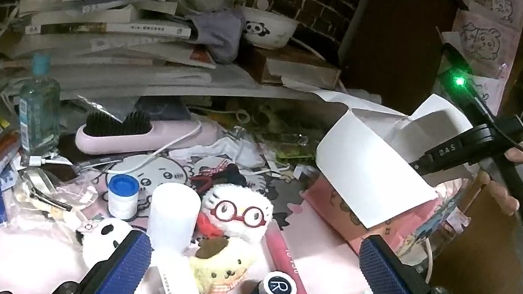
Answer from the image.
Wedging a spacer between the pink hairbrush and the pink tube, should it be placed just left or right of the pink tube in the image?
left

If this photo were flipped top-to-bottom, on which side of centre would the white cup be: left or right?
left

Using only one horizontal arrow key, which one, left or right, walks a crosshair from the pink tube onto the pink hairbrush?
left

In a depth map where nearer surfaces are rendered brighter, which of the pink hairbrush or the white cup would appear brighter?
the white cup

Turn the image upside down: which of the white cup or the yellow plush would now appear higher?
the yellow plush

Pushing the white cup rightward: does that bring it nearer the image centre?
yes

